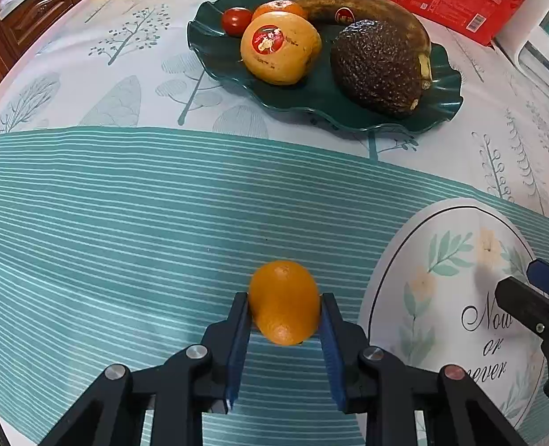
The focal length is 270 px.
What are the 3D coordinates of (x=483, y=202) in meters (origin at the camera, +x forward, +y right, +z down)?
(0.166, 0.162, -0.018)

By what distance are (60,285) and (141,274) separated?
5.7 centimetres

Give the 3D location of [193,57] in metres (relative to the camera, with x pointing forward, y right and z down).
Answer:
(0.190, -0.067, -0.138)

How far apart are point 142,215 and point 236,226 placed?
0.054 meters

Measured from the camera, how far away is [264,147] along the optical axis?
0.161 m

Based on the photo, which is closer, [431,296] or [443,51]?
[431,296]

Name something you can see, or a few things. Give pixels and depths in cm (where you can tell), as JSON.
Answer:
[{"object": "dark green plate", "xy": [322, 105]}, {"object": "tomato", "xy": [236, 20], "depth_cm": 17.9}, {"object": "small orange", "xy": [284, 301], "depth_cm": 10.2}, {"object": "stickered yellow-orange fruit", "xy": [281, 49], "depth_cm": 13.9}, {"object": "browned banana", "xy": [371, 12], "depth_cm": 15.1}, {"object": "avocado", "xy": [377, 66], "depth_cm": 13.5}]

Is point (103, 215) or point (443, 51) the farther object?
point (443, 51)

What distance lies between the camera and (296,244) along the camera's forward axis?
141 millimetres

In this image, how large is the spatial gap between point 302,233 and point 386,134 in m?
0.100

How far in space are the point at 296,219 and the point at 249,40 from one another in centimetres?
11.5

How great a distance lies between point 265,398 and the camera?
11.2 centimetres

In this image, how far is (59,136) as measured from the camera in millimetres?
155

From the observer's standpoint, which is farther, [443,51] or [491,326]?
[443,51]

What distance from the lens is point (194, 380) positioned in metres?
0.066

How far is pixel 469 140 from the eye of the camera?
0.618 feet

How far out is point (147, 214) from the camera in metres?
0.140

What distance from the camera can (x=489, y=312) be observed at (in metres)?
0.135
